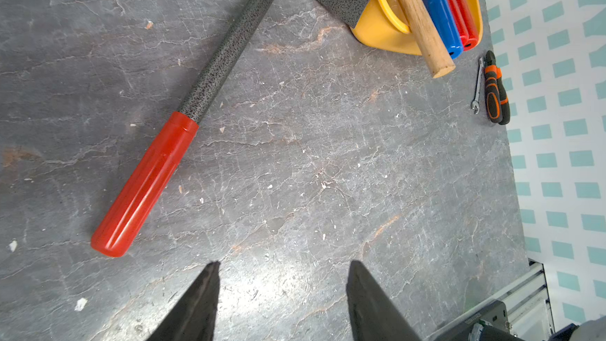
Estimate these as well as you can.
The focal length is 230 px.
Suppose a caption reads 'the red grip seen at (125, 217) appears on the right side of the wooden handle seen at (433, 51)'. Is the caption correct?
No.
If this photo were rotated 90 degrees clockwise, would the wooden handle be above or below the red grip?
Below.
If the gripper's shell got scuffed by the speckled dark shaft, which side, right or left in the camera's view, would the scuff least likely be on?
Right.
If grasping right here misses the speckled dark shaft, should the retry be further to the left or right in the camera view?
Left.
